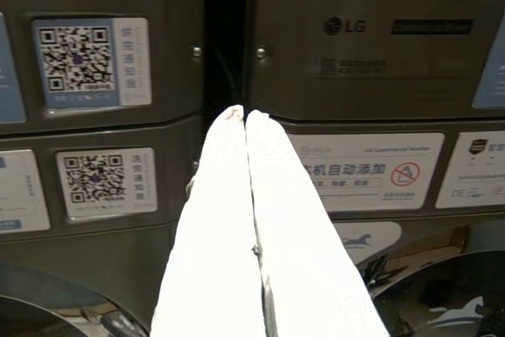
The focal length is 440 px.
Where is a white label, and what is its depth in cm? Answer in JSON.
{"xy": [371, 170], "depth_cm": 49.0}
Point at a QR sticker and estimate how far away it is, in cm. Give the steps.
Position in the image: (75, 49)
Edge pixels: (41, 60), (112, 57)
Size in the image = sqrt((112 - 41)**2 + (60 - 57)**2) = 71 px
Real size ~ 6.4 cm
Depth = focal length * real size / size in the image = 440 * 6.4 / 71 = 39.7 cm
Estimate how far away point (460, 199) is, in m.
0.521
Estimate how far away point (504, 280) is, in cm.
64.2
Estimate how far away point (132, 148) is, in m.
0.459
